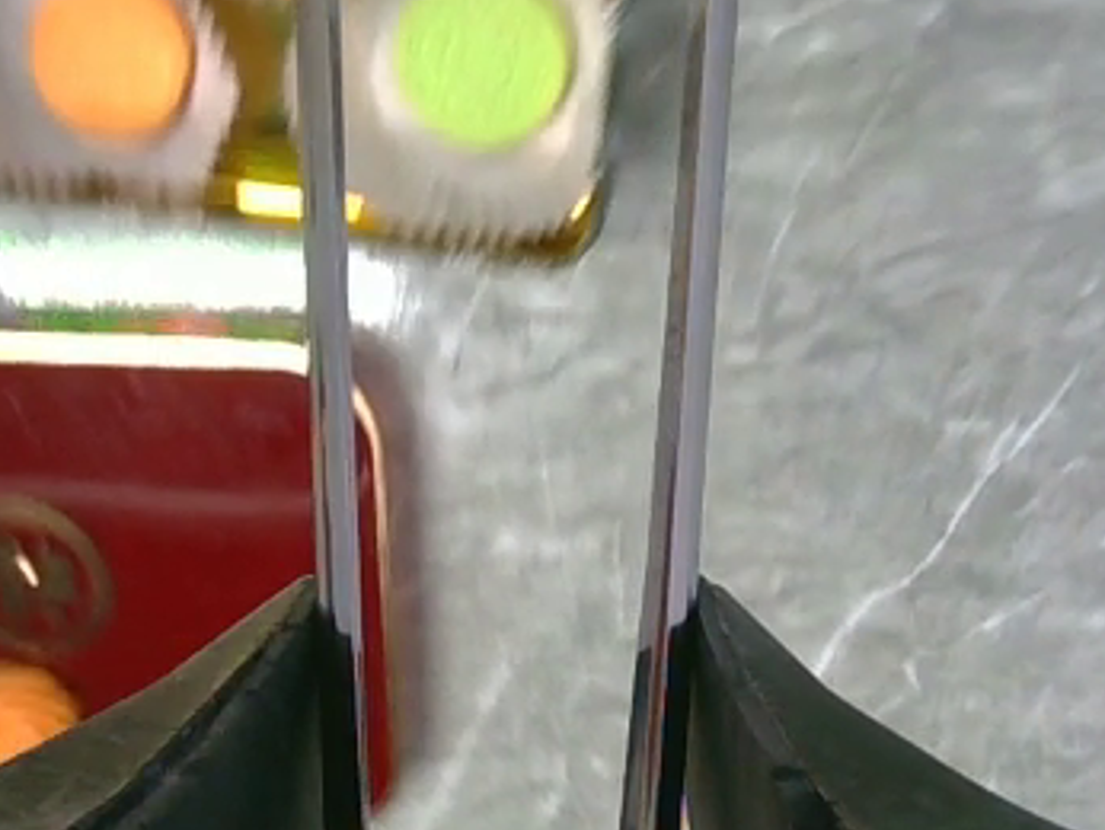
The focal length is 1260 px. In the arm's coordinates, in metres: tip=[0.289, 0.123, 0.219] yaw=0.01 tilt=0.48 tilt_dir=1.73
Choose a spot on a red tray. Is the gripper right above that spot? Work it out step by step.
Red tray: pixel (68, 505)
Spot straight below the gripper: (587, 265)
Gap right in the image ≈ -0.161 m
Gap up in the image ≈ -0.088 m
Image right, in the arm's axes = (cos(yaw), sin(yaw)) = (cos(0.01), sin(0.01)) = (1.000, 0.010)
Image up, in the arm's axes = (-sin(yaw), cos(yaw)) = (-0.010, 1.000)
Move = gap right * image right + gap up * image up = -0.161 * (1.000, 0.010) + (-0.088) * (-0.010, 1.000) = (-0.160, -0.090) m
New position = tip + move = (0.289, 0.123) + (-0.160, -0.090) = (0.129, 0.033) m
Distance to move = sqrt((-0.160)^2 + (-0.090)^2) = 0.184 m
Lined up (within 0.02 m)? 0.184 >= 0.02, so no
